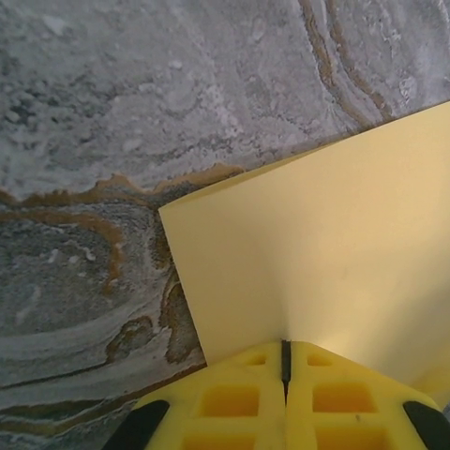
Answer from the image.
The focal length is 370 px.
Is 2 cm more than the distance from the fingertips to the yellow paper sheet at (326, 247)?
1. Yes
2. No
2.
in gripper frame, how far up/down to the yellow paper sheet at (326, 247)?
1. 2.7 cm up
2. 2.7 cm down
1.
